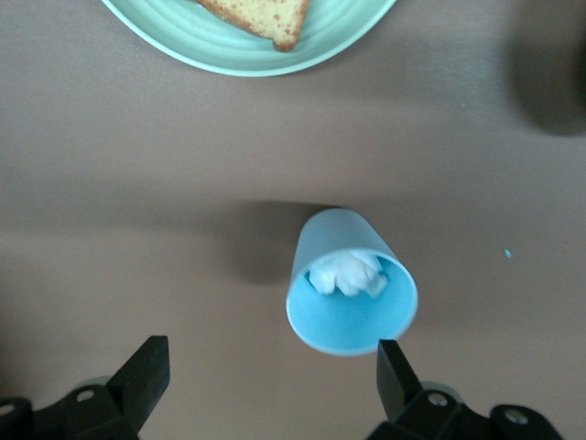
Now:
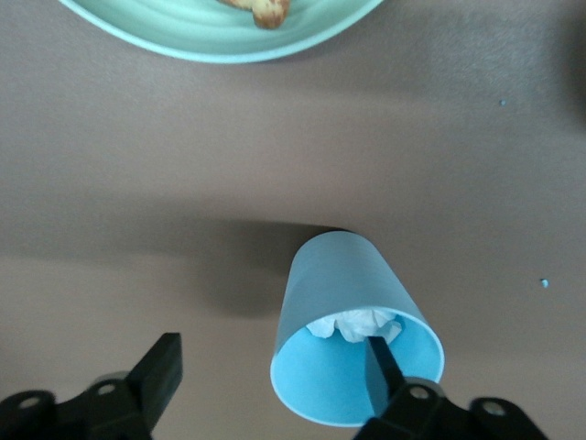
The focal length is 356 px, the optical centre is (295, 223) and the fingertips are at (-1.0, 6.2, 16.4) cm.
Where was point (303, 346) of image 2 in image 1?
[311, 301]
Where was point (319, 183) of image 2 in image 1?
[320, 170]
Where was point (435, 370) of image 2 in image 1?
[407, 310]
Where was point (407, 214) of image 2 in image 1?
[393, 194]
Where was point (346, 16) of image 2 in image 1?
[342, 42]
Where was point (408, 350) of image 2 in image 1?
[391, 300]
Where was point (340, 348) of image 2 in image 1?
[341, 303]
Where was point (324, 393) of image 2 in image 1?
[329, 333]
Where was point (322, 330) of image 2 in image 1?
[325, 285]
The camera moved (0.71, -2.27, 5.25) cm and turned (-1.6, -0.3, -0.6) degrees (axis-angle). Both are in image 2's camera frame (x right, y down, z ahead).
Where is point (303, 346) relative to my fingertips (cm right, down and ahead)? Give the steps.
In image 1: (311, 301)
Lens distortion: small
Without the rotation = (311, 301) rotated by (1.6, 0.3, 0.6) degrees = (312, 291)
Disparity in y = 291 - 346 = -55 px
Pixels from centre = 291 - 223 = 68 px
Depth = (focal length * move down - pixels from centre * move ahead) / disparity = (356 * (-2.27) - 68 * 5.25) / (-55) = (-808.12 - 357) / (-55) = -1165.12 / (-55) = 21.2 cm
Right of the camera = (x - centre x) * depth / focal length = (303 - 295) * 21.2 / 356 = 0.5 cm
Down from the camera = (y - centre y) * depth / focal length = (346 - 223) * 21.2 / 356 = 7.3 cm
Offset = (right, down, depth) - fingertips = (0.5, 7.3, 21.2) - (-1.0, 6.2, 16.4) = (1.5, 1.1, 4.8) cm
Would the fingertips close on that exact spot? no
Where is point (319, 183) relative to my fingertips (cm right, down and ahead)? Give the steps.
In image 1: (320, 170)
Lens distortion: small
Without the rotation = (320, 170) rotated by (1.6, 0.3, 0.6) degrees = (323, 160)
Disparity in y = 160 - 183 = -23 px
Pixels from centre = 160 - 223 = -63 px
Depth = (focal length * move down - pixels from centre * move ahead) / disparity = (356 * (-2.27) - (-63) * 5.25) / (-23) = (-808.12 - (-330.75)) / (-23) = -477.37 / (-23) = 20.8 cm
Right of the camera = (x - centre x) * depth / focal length = (319 - 295) * 20.8 / 356 = 1.4 cm
Down from the camera = (y - centre y) * depth / focal length = (183 - 223) * 20.8 / 356 = -2.3 cm
Offset = (right, down, depth) - fingertips = (1.4, -2.3, 20.8) - (-1.0, 6.2, 16.4) = (2.4, -8.5, 4.4) cm
Would the fingertips close on that exact spot? no
